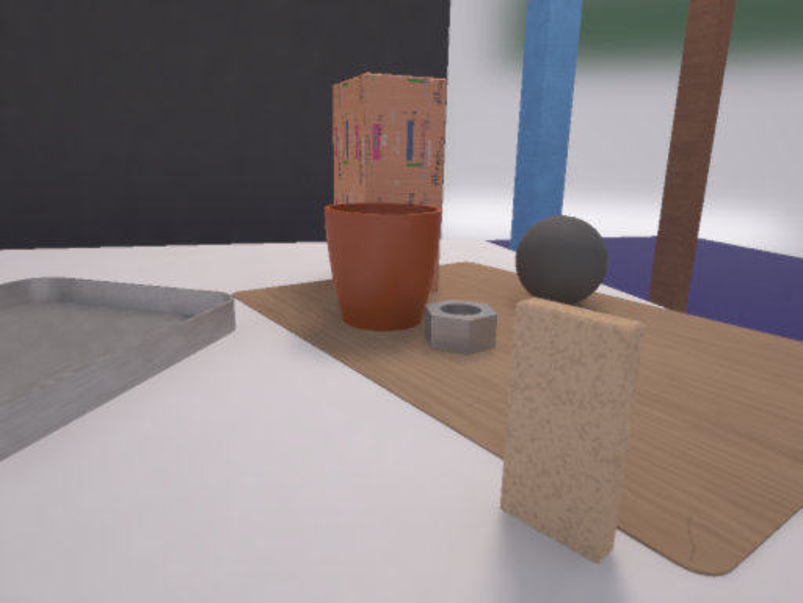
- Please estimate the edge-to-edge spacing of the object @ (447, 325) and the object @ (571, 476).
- About 132 mm.
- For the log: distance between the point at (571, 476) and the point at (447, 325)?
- About 162 mm.
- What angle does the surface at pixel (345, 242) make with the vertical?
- About 5 degrees.
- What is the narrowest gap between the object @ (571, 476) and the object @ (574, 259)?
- About 226 mm.
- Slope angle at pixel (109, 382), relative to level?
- About 90 degrees.
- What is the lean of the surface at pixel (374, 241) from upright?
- About 4 degrees.
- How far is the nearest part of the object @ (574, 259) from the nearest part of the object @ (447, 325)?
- About 70 mm.
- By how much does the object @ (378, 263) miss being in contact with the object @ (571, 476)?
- About 167 mm.
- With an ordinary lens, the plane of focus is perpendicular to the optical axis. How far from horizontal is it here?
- About 75 degrees.
